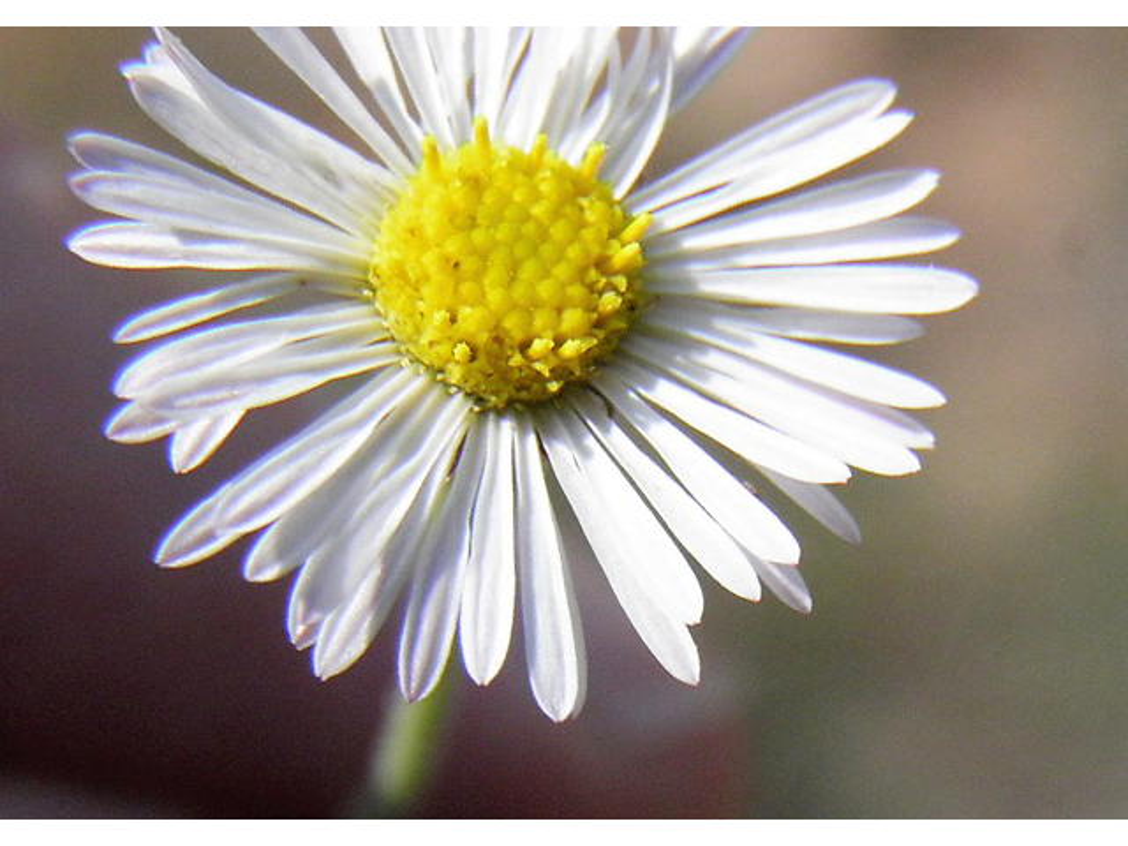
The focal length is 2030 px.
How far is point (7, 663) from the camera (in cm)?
5.0
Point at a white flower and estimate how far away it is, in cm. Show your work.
Location: (515, 332)
Opposite edges: (71, 247), (938, 395)
Span in the image = sqrt((938 - 71)**2 + (395 - 247)**2) = 880 px
Actual span ~ 1.8 cm
Depth = focal length * actual span / span in the image = 2030 * 1.8 / 880 = 4.2 cm
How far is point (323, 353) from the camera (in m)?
0.041
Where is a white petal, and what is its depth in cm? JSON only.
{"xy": [831, 286], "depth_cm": 4.2}
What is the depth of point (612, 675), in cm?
5.8
